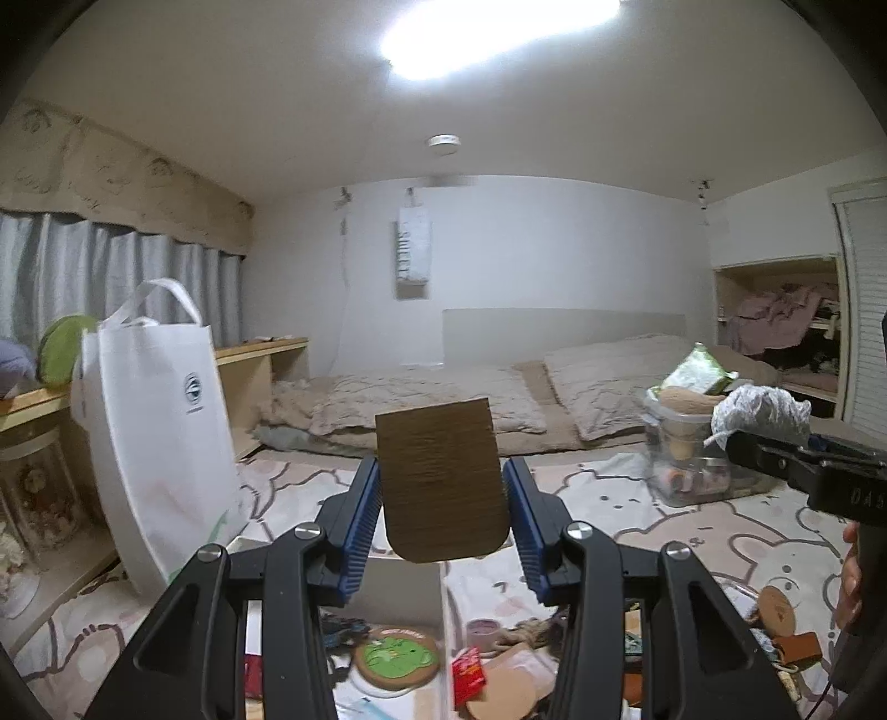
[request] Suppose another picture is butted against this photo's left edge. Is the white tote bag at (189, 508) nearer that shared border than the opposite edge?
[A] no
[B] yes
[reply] B
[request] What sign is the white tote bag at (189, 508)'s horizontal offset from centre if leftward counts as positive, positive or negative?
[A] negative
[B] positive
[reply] B
